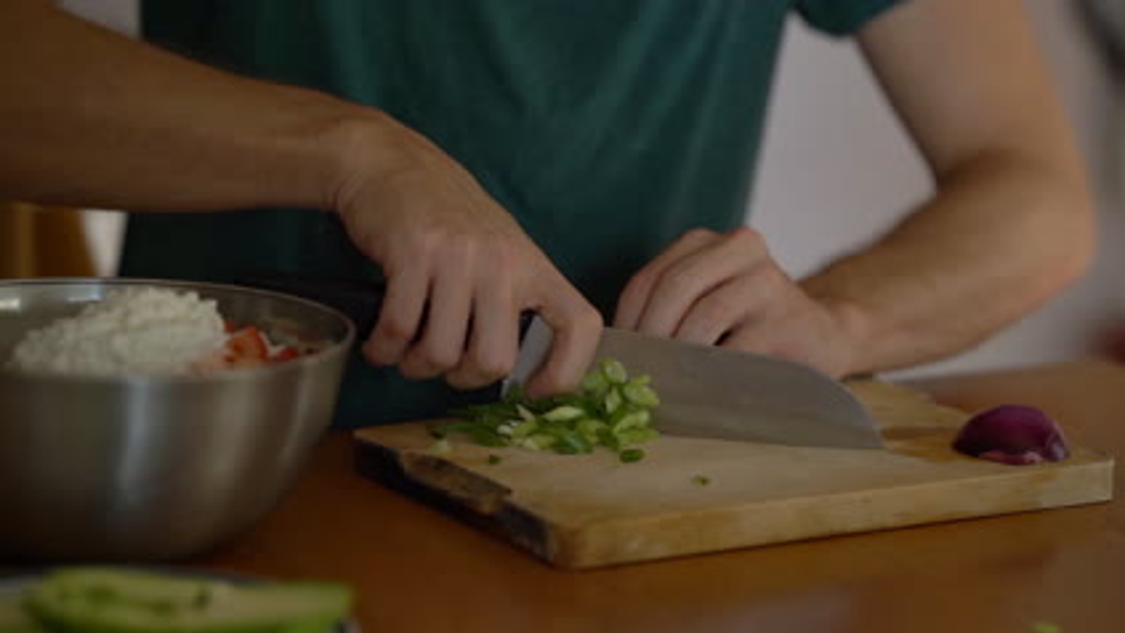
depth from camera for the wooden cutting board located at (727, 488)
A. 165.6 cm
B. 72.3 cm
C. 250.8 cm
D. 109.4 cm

D.

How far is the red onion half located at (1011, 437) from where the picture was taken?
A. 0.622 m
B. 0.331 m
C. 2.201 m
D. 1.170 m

D.

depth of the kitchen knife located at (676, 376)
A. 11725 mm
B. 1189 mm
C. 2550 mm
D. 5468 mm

B.

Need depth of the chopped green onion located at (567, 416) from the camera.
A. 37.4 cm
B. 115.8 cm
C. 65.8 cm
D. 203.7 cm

B.

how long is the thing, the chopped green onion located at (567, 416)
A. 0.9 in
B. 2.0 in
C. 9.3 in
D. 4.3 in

D.

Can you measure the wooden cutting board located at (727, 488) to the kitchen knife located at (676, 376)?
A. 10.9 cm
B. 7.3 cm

A.

